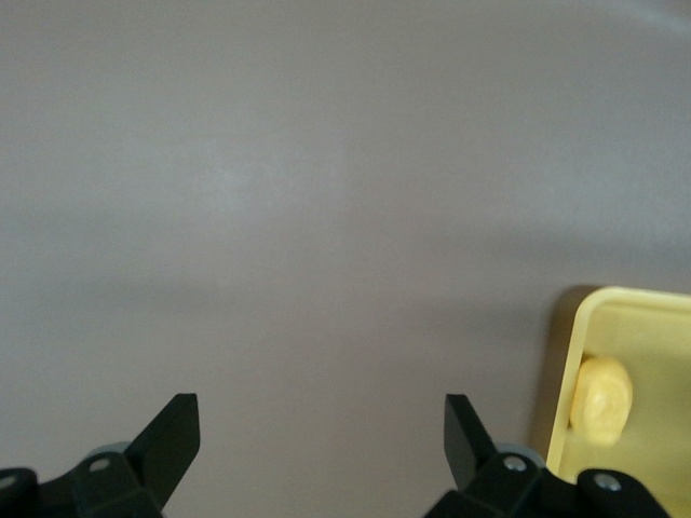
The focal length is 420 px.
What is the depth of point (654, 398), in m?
0.457
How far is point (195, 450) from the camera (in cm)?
14.7
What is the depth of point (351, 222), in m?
0.469
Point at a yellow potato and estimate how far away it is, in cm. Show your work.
Pixel: (603, 398)
Endpoints: (594, 444), (611, 358)
Size in pixels = sqrt((611 - 594)^2 + (444 - 358)^2) = 88 px
Actual size: about 9.0 cm
Depth = focal length * actual size / size in pixels = 420 * 9.0 / 88 = 43.0 cm
